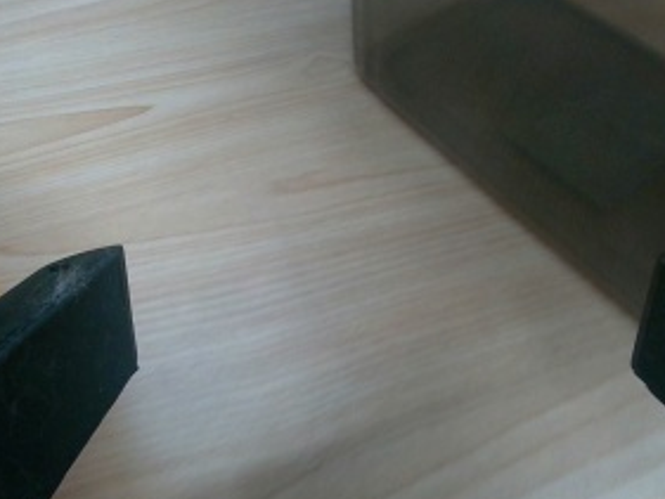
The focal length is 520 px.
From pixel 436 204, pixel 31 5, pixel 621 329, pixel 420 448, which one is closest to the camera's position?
pixel 420 448

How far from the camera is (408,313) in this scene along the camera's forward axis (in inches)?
6.31

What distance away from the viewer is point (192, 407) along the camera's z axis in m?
0.14

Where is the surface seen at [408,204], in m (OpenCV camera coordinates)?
(0.027, -0.016, 0.182)

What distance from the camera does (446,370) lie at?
15.1 cm

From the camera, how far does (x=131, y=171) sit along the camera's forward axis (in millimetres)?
185

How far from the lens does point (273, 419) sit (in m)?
0.14

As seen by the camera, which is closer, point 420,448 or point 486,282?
point 420,448

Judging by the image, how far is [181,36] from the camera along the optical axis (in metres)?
0.23

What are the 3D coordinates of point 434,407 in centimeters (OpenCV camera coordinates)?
(2.9, 4.5, 14.5)

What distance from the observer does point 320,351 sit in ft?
0.50

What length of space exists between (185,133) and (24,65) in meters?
0.08

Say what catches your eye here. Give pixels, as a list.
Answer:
- box wall (592,119)

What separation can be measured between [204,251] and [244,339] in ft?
0.11

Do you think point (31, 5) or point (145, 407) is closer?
point (145, 407)

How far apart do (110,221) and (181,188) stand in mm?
26

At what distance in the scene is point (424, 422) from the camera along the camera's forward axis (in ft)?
0.47
